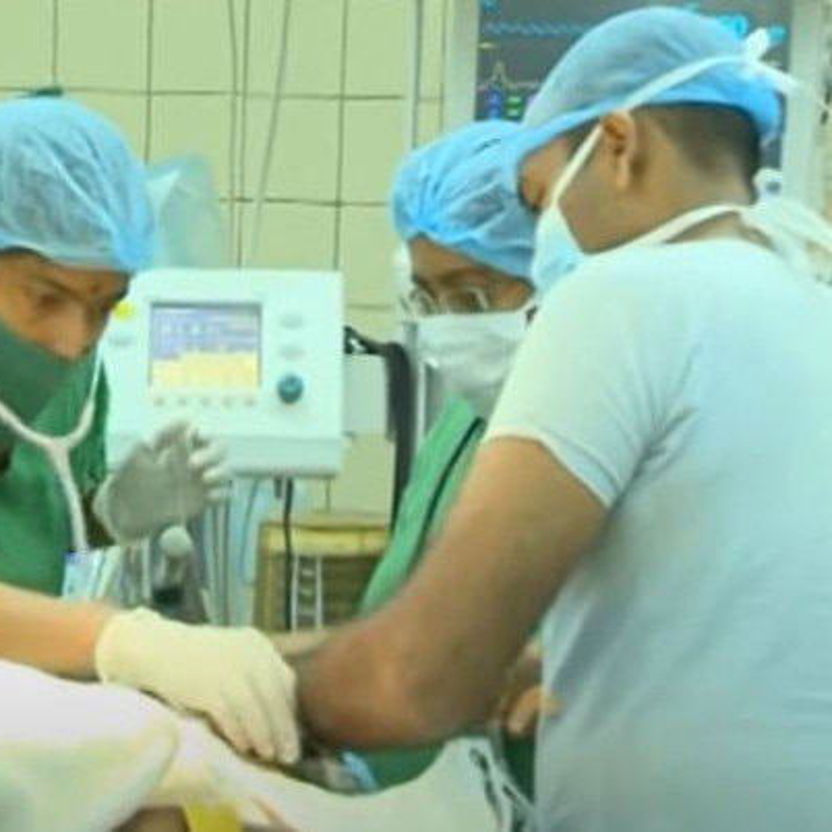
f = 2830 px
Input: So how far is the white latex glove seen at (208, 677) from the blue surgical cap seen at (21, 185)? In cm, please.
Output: 70
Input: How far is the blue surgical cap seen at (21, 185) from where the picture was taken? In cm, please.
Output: 291
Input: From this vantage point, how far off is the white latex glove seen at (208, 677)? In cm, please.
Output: 242
